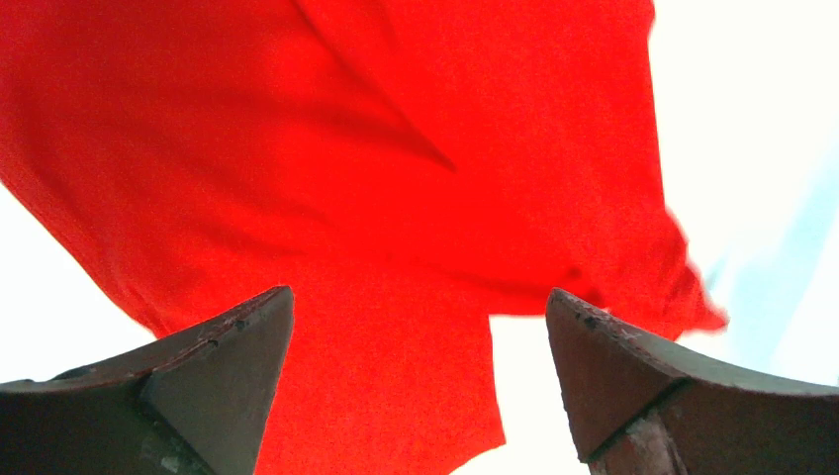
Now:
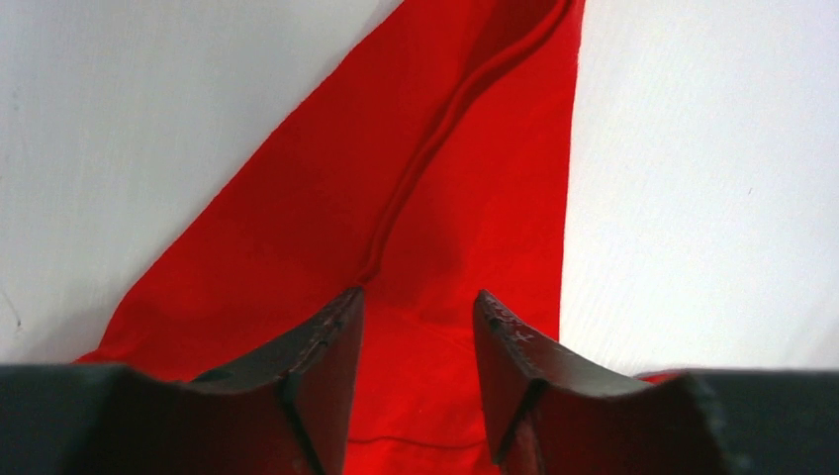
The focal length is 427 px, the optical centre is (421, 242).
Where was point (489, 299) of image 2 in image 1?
on the gripper
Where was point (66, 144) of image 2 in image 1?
out of view
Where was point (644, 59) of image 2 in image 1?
out of view
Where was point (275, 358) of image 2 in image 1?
on the gripper
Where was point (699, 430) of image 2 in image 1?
on the gripper
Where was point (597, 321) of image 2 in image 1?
out of view
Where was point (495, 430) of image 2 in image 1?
on the gripper
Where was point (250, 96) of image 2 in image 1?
out of view
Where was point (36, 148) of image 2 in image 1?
out of view
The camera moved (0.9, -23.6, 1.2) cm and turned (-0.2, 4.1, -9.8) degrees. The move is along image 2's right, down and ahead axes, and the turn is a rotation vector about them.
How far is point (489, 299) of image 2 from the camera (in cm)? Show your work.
Match in image 1: it moves with the camera, so can't triangulate
Depth by eye ≈ 13.1 cm
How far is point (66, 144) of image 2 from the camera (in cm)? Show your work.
Match in image 1: out of view, so can't triangulate
Depth by eye ≈ 11.2 cm
